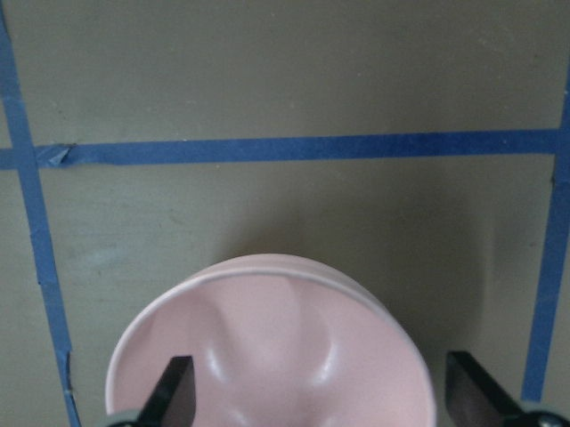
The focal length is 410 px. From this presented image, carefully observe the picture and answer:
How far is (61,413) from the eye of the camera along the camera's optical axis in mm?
223

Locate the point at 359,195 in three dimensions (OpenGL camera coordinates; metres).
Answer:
(0.032, 0.009, -0.178)

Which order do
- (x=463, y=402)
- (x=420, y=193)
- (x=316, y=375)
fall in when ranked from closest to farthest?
1. (x=463, y=402)
2. (x=420, y=193)
3. (x=316, y=375)

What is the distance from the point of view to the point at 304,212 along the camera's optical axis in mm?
182

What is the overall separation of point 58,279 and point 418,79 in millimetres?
187

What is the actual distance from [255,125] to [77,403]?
0.18 metres

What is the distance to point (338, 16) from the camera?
0.523ft

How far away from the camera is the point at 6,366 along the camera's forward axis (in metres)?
0.22

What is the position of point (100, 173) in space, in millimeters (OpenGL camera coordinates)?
(-82, 19, -183)

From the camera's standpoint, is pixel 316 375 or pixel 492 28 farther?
pixel 316 375

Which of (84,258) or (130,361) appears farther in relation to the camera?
(84,258)

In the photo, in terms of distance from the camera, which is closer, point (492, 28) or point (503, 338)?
point (492, 28)

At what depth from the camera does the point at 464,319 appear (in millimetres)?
191

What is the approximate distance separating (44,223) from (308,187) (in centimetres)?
12.4

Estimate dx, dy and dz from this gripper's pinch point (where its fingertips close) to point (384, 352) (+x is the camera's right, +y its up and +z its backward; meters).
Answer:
(0.027, 0.003, -0.003)

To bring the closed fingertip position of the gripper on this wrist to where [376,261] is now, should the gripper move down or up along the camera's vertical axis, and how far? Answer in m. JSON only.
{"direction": "up", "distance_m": 0.037}

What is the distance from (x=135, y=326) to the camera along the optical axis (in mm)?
150

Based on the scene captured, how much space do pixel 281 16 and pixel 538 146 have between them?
116 millimetres

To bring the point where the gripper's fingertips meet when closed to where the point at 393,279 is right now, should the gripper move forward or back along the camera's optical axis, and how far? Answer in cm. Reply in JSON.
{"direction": "forward", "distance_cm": 2.8}

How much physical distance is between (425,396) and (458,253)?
0.219 feet

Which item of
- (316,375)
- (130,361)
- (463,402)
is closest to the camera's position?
(463,402)

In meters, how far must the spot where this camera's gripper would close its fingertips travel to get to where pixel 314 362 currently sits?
0.04

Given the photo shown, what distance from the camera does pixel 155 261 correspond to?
0.636 feet

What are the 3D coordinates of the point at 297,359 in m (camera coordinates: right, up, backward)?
(0.005, -0.069, -0.198)

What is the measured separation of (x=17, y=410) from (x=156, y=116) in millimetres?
182

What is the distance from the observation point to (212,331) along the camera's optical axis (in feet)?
0.63

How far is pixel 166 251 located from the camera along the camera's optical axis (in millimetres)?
192
